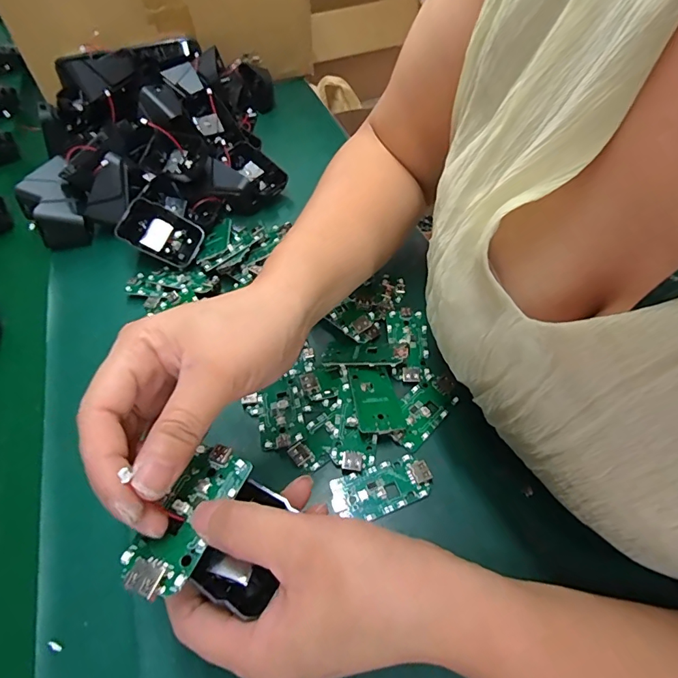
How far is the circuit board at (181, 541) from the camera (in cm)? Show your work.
Endpoints: (236, 455), (136, 592)
True span ≈ 7.2 cm
Span in pixels = √((236 − 136)² + (592 − 455)²) = 170 px
Focal length ≈ 440 px
Depth = focal length × true span ÷ span in pixels = 440 × 7.2 ÷ 170 = 18.6 cm
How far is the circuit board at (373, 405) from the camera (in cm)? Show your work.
Endpoints: (368, 367), (382, 434)
True span ≈ 4.8 cm
Span in pixels = √((382 − 368)² + (434 − 367)²) = 68 px
Depth = focal length × true span ÷ span in pixels = 440 × 4.8 ÷ 68 = 31.1 cm
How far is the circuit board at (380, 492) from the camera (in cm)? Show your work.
Endpoints: (331, 507), (431, 472)
True span ≈ 6.7 cm
Span in pixels = √((431 − 331)² + (507 − 472)²) = 106 px
Depth = focal length × true span ÷ span in pixels = 440 × 6.7 ÷ 106 = 27.8 cm
